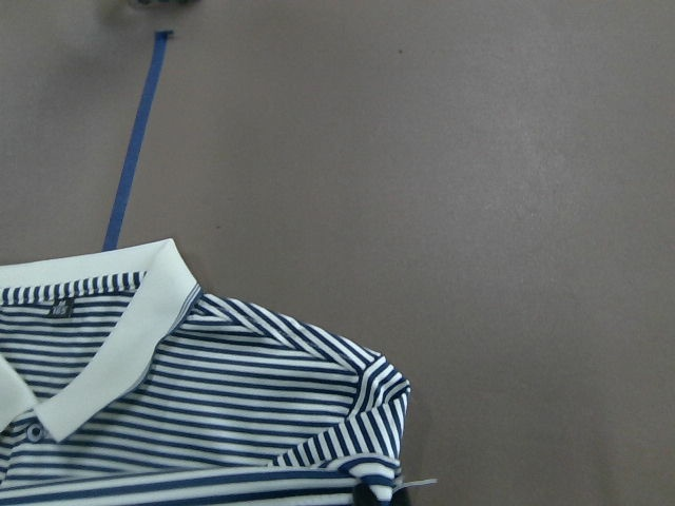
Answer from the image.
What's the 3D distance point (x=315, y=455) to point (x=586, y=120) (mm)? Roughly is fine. 261 mm
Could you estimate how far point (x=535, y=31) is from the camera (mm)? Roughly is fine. 338 mm
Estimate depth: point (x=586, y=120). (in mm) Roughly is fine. 311 mm
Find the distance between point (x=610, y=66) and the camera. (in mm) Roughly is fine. 321 mm
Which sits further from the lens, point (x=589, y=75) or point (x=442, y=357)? point (x=589, y=75)
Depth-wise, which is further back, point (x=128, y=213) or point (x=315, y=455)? point (x=128, y=213)
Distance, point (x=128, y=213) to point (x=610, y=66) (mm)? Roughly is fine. 337 mm
